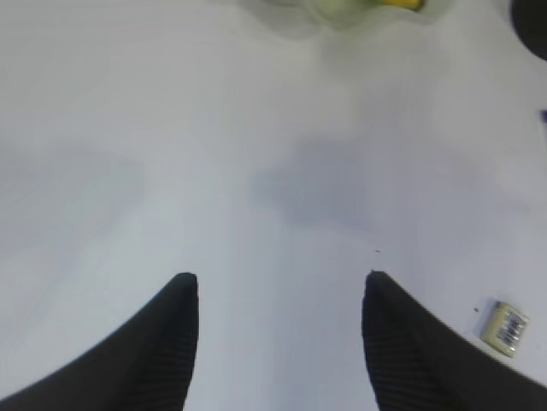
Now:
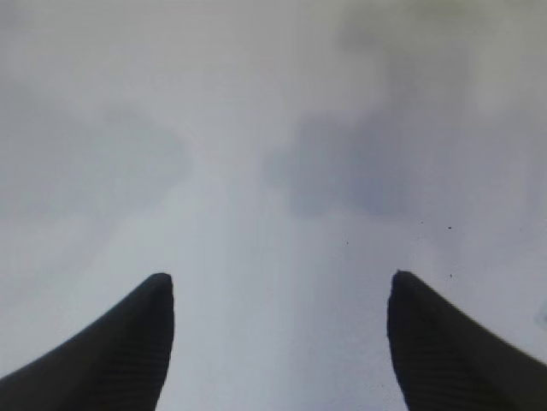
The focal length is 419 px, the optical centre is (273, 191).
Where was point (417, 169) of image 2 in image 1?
[326, 194]
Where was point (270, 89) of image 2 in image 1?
[183, 133]
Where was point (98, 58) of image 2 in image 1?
[14, 118]
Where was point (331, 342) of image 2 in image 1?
[259, 368]
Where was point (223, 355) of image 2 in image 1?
hidden
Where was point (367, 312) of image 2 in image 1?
[291, 334]
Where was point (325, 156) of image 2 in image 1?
[240, 190]
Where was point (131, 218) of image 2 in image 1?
[53, 268]
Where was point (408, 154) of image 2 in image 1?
[317, 182]
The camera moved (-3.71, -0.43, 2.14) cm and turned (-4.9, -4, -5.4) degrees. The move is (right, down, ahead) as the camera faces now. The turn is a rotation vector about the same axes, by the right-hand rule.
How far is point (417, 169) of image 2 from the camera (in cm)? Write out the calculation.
Match in image 1: (326, 194)
Lens distortion: small
With the camera's turn undone = (326, 194) rotated by (4.9, 4, 5.4) degrees = (357, 164)
Parallax in x = 357 - 417 = -60 px
Pixels from centre = 357 - 273 = 84 px
Depth = (focal length * move right - pixels from centre * move ahead) / parallax = (419 * (-3.71) - 84 * 2.14) / (-60) = (-1554.49 - 179.76) / (-60) = -1734.25 / (-60) = 28.9 cm
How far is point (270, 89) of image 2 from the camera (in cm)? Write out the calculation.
Match in image 1: (183, 133)
Lens distortion: small
With the camera's turn undone = (183, 133) rotated by (4.9, 4, 5.4) degrees = (219, 90)
Parallax in x = 219 - 270 = -51 px
Pixels from centre = 219 - 273 = -54 px
Depth = (focal length * move right - pixels from centre * move ahead) / parallax = (419 * (-3.71) - (-54) * 2.14) / (-51) = (-1554.49 - (-115.56)) / (-51) = -1438.93 / (-51) = 28.2 cm
